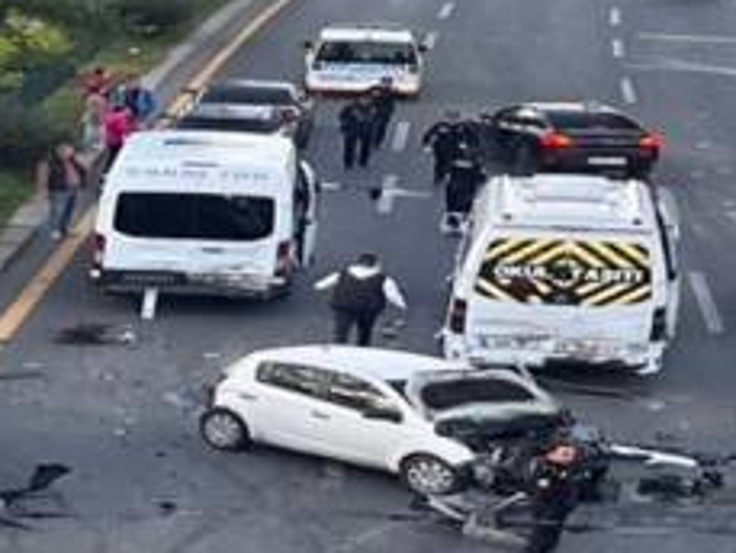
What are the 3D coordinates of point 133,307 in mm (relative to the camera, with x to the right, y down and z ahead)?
(-2626, 341, 34279)

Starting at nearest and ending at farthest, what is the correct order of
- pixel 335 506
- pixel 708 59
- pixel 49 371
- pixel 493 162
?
pixel 335 506 → pixel 49 371 → pixel 493 162 → pixel 708 59

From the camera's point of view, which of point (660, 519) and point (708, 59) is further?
point (708, 59)

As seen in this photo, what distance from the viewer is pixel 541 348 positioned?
30699 millimetres

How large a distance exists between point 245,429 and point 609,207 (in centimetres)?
554

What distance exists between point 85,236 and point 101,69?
402 inches

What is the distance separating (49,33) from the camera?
1475 inches

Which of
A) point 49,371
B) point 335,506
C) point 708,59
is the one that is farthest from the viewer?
point 708,59

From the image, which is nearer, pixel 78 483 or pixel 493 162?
pixel 78 483

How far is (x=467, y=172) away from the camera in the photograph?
3873 cm

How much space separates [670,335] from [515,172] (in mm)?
11679

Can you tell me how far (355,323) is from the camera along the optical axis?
104 feet

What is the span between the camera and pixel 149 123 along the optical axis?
46.2m

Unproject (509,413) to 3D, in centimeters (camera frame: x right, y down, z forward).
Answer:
(123, 119, 2671)

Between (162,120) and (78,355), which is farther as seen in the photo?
(162,120)

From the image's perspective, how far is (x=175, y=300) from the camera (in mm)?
34700

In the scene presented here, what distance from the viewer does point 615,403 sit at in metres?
30.6

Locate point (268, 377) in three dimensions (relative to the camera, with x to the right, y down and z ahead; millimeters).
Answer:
(-900, 914, 27694)

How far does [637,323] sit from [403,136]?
17753mm

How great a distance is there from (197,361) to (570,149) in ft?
40.8

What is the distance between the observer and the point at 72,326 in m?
33.3

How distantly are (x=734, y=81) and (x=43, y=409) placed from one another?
28.9 m

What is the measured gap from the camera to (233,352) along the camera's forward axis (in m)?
32.2
